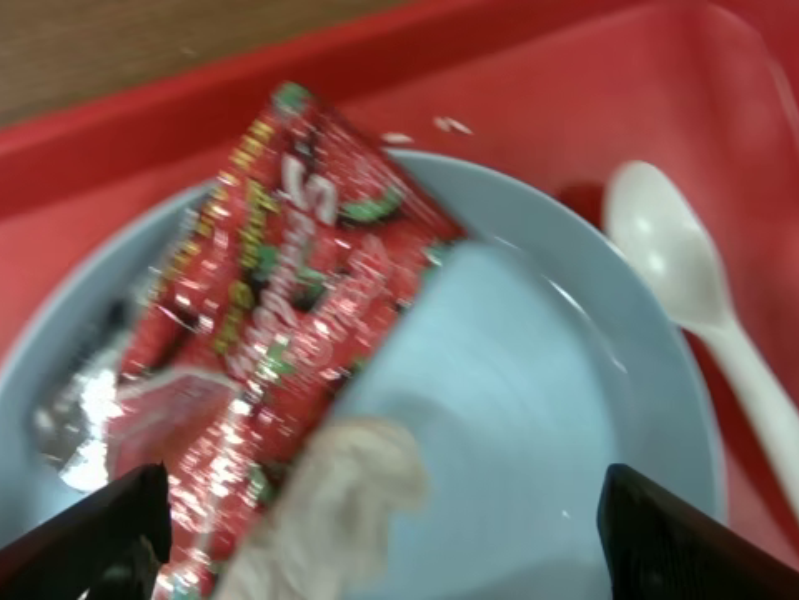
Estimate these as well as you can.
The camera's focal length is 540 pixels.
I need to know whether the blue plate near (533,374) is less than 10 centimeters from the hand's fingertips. Yes.
